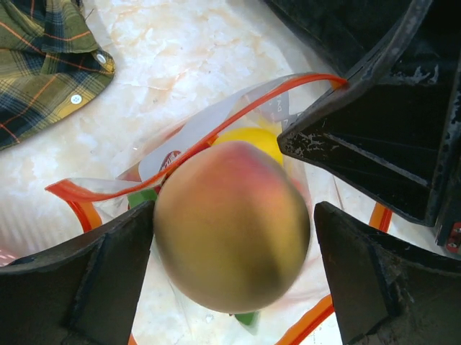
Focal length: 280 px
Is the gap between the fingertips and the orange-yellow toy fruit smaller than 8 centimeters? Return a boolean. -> true
